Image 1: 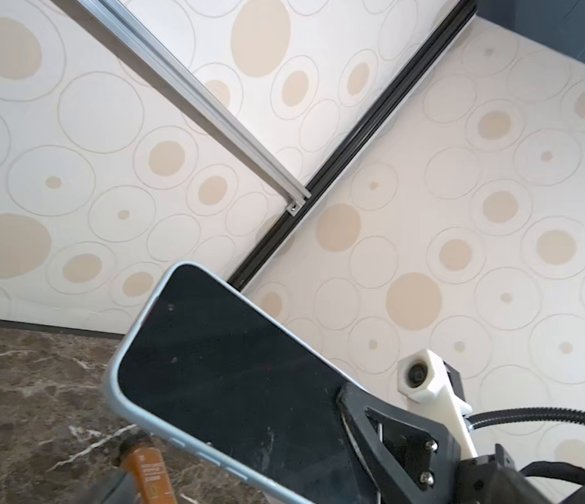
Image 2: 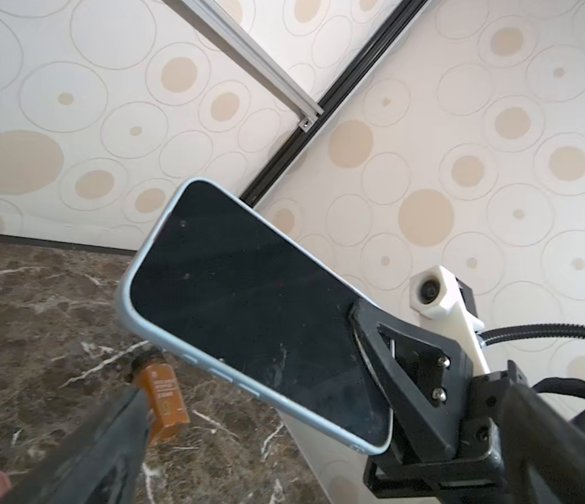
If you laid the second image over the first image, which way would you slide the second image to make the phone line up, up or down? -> down
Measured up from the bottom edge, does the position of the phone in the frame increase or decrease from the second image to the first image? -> decrease
